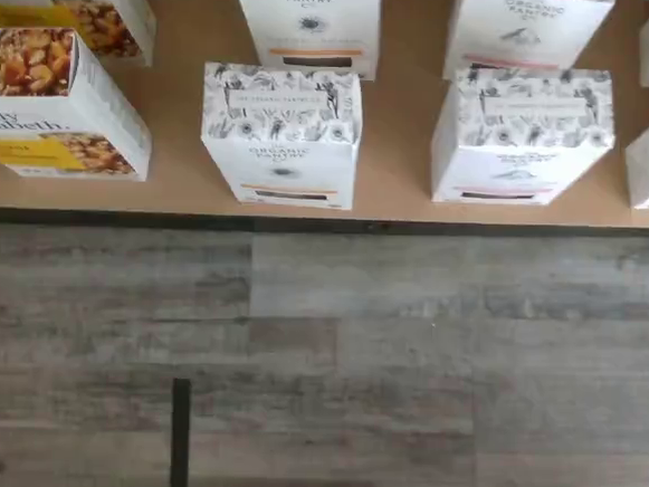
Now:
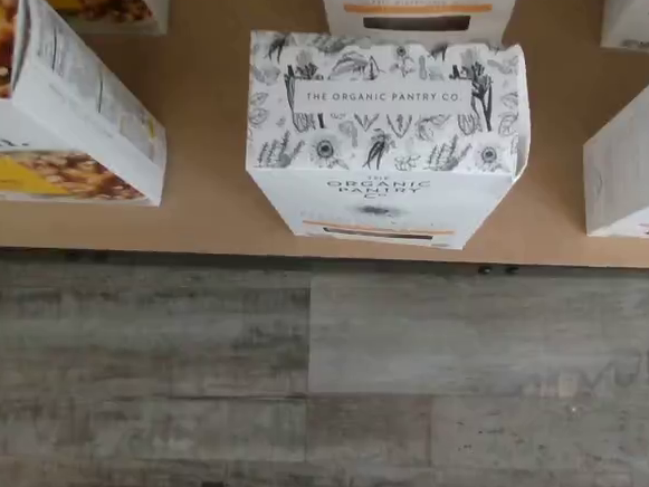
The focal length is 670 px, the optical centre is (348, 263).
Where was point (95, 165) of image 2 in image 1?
[107, 145]
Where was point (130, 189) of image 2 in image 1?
[127, 165]
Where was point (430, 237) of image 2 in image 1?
[325, 197]
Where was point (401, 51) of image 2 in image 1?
[289, 75]
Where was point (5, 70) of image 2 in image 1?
[64, 81]
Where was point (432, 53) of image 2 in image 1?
[307, 76]
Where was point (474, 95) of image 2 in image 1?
[328, 99]
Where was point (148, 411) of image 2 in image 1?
[135, 330]
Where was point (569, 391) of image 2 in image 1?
[430, 313]
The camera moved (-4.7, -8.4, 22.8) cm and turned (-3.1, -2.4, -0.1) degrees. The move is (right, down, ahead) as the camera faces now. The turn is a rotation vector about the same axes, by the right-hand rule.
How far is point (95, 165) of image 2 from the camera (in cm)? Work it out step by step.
Match in image 1: (107, 145)
Lens distortion: small
Corrected for the turn = (107, 145) rotated by (3.1, 2.4, 0.1) degrees = (136, 109)
Disparity in y = 109 − 165 = -56 px
Pixels from centre = 109 − 263 = -154 px
Depth = (focal length × move down − pixels from centre × move ahead) / disparity = (670 × (-8.4) − (-154) × 22.8) / (-56) = (-5628 − (-3511.2)) / (-56) = -2116.8 / (-56) = 37.8 cm
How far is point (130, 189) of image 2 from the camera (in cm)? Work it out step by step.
Match in image 1: (127, 165)
Lens distortion: small
Corrected for the turn = (127, 165) rotated by (3.1, 2.4, 0.1) degrees = (156, 129)
Disparity in y = 129 − 189 = -60 px
Pixels from centre = 129 − 263 = -134 px
Depth = (focal length × move down − pixels from centre × move ahead) / disparity = (670 × (-8.4) − (-134) × 22.8) / (-60) = (-5628 − (-3055.2)) / (-60) = -2572.8 / (-60) = 42.9 cm
